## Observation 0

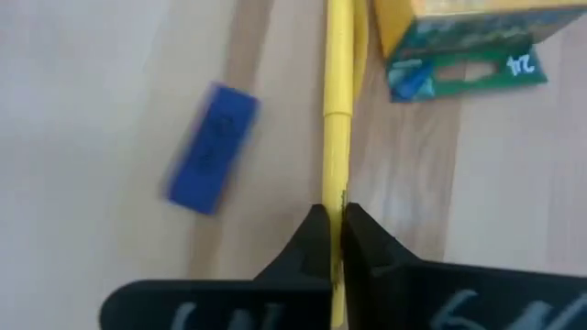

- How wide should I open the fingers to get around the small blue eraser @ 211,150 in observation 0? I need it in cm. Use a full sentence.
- The width across the small blue eraser @ 211,150 in observation 0 works out to 1.8cm.
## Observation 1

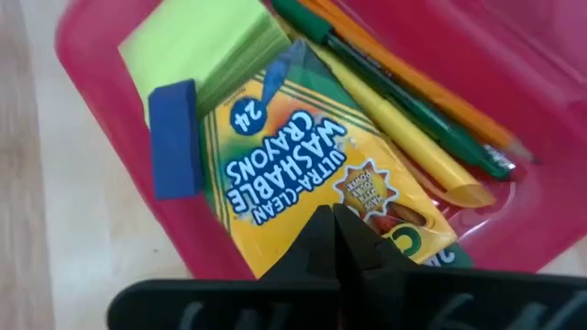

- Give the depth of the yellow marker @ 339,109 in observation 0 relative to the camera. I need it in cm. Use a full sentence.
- The yellow marker @ 339,109 in observation 0 lies at roughly 10.7cm from the camera.
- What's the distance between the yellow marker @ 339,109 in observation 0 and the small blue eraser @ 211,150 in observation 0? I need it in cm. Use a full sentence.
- Going straight from the yellow marker @ 339,109 in observation 0 to the small blue eraser @ 211,150 in observation 0 covers 4.9cm.
